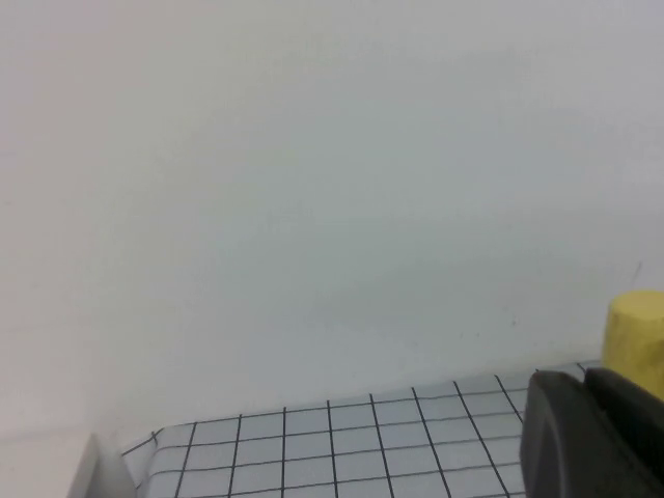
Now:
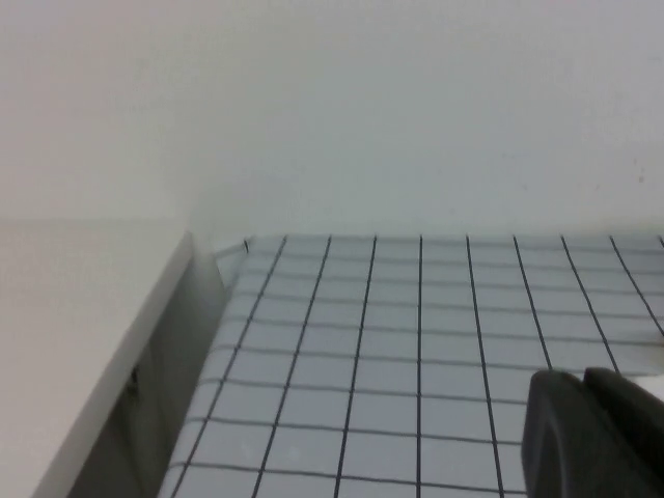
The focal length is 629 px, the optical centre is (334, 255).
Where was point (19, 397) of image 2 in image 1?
out of view
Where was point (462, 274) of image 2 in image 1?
[371, 441]
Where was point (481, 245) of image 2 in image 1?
[385, 402]
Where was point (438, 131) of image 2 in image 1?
[329, 305]
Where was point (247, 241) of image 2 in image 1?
[155, 433]
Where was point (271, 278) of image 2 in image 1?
[184, 476]
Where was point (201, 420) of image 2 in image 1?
out of view
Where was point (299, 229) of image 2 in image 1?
[207, 413]
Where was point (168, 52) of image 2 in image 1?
[59, 267]
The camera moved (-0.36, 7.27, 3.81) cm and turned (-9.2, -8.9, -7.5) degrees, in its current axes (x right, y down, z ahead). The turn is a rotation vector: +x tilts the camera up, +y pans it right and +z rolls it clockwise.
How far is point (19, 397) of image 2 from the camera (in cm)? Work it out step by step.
In image 1: out of view, so can't triangulate
Depth ≈ 42.5 cm
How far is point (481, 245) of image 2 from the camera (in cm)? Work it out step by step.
In image 1: (385, 402)
Lens distortion: small
Corrected for the turn = (385, 402) rotated by (9.2, 8.9, 7.5) degrees = (470, 312)
Parallax in y = 312 - 245 = 67 px
Pixels from centre = 312 - 255 = 57 px
Depth = (focal length · move down - pixels from centre · move ahead) / parallax = (629 · 7.27 - 57 · 3.81) / 67 = (4572.83 - 217.17) / 67 = 4355.66 / 67 = 65.0 cm
